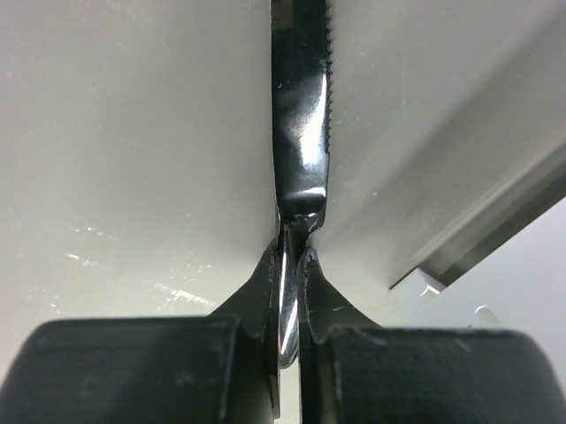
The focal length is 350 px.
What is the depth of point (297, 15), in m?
0.092
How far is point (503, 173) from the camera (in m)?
0.136
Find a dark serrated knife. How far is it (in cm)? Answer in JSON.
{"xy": [299, 21], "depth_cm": 9.3}
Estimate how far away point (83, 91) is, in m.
0.097
